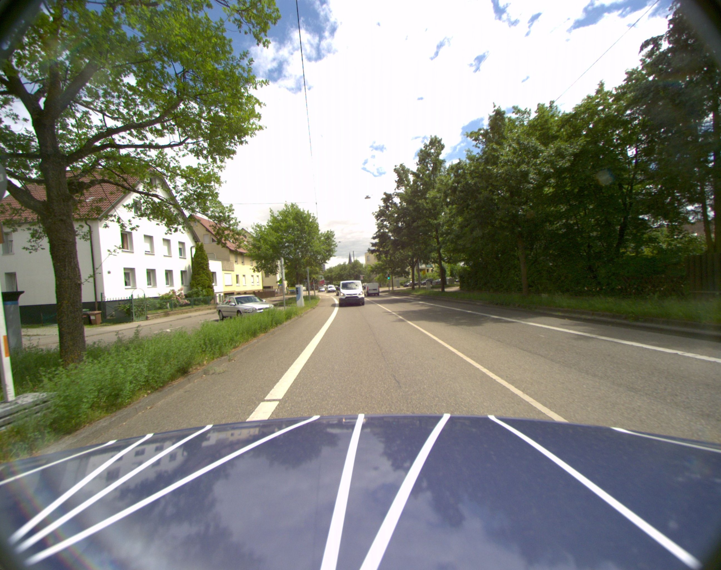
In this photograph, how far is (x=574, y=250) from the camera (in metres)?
12.9

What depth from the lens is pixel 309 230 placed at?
25.7 metres

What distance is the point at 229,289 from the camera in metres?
33.4

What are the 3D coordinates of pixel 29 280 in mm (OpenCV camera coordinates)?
(-24063, -525, 18297)

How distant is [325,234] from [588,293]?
2409 cm

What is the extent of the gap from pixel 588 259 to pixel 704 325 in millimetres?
7848

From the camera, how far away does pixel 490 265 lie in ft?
72.5

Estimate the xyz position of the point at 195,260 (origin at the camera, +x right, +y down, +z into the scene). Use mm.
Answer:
(-17208, -2846, 26225)

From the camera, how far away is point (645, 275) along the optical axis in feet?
33.8

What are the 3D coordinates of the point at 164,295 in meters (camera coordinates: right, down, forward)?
(-17.06, 0.71, 21.86)

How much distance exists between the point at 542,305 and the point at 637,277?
3.89 meters

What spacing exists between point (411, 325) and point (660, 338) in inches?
267

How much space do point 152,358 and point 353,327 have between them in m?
6.52

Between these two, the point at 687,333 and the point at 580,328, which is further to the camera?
the point at 580,328

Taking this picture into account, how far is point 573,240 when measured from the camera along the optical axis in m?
13.5

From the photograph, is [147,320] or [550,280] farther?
[147,320]

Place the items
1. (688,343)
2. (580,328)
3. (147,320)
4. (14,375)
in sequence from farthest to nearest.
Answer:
(147,320), (580,328), (688,343), (14,375)

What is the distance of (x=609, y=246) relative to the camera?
1175 cm

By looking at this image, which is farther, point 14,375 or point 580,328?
point 580,328

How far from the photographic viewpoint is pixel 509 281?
65.5 feet

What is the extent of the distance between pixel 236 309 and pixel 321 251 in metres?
13.6

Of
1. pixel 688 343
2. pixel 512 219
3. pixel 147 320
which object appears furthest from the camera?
pixel 147 320

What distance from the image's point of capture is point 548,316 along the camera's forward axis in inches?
390
